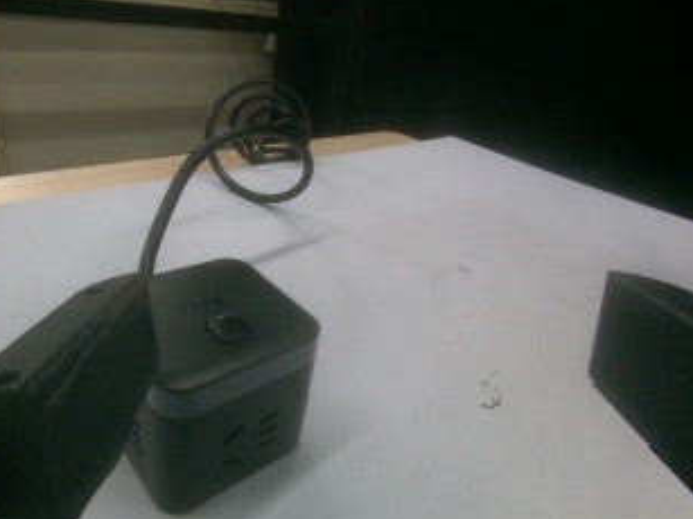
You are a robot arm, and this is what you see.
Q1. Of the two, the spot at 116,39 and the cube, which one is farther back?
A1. In terms of distance to the camera, between the spot at 116,39 and the cube the larger belongs to the spot at 116,39.

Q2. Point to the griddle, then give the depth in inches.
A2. The camera can't see the griddle from here.

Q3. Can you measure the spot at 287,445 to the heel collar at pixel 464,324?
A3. I can't see the heel collar here.

